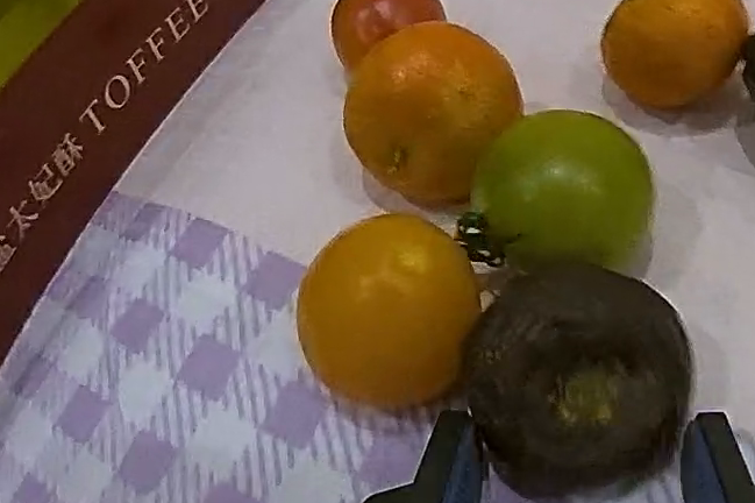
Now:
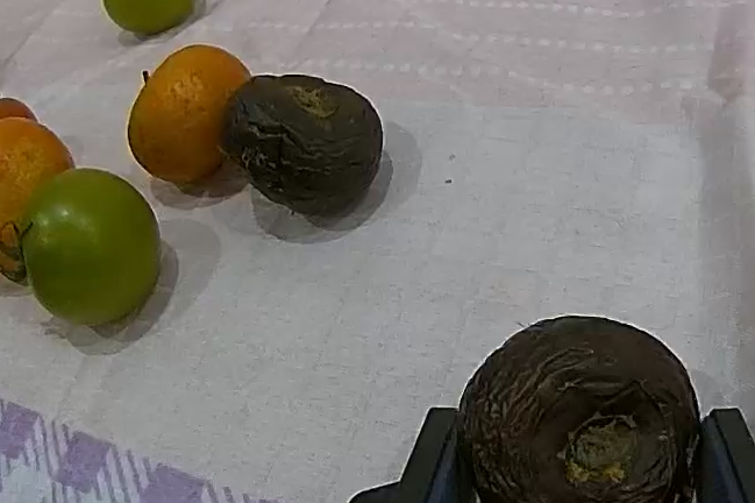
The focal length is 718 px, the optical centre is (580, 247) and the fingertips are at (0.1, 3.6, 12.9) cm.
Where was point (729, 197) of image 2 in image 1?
out of view
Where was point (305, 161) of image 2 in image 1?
out of view
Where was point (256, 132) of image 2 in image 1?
out of view
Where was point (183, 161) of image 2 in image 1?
[684, 86]
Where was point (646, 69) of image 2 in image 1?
out of view
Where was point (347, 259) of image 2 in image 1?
out of view
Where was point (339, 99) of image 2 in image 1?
out of view
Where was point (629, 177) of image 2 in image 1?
out of view
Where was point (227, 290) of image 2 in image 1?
[737, 232]
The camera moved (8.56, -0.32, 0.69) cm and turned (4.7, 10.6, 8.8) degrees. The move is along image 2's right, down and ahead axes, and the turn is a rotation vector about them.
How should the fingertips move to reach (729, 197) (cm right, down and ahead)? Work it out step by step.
Match in image 1: out of view, so can't triangulate
Estimated depth ≈ 16.3 cm
Right of the camera = (x - centre x) × depth / focal length = (729 - 580) × 16.3 / 718 = 3.4 cm
Down from the camera = (y - centre y) × depth / focal length = (197 - 247) × 16.3 / 718 = -1.1 cm
Offset = (right, down, depth) - fingertips = (3.4, -1.1, 16.3) - (0.1, 3.6, 12.9) = (3.3, -4.7, 3.4) cm
Would the fingertips close on that exact spot? no
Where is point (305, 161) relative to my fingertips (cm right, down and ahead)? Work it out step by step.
Match in image 1: out of view, so can't triangulate
Estimated depth ≈ 14.4 cm
Right of the camera ≈ -5.8 cm
Down from the camera ≈ -1.8 cm
Offset = (right, down, depth) - fingertips = (-5.8, -1.8, 14.4) - (0.1, 3.6, 12.9) = (-5.9, -5.4, 1.5) cm
Would the fingertips close on that exact spot? no
